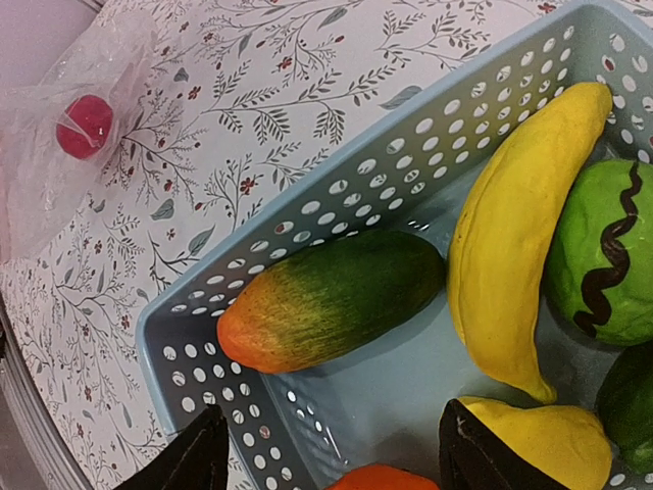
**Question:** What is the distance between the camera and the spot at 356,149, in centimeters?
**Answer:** The spot at 356,149 appears at a camera distance of 12.8 centimetres.

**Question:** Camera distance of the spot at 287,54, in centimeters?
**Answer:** From where the picture was taken, the spot at 287,54 is about 27.0 centimetres away.

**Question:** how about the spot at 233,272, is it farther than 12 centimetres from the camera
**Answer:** yes

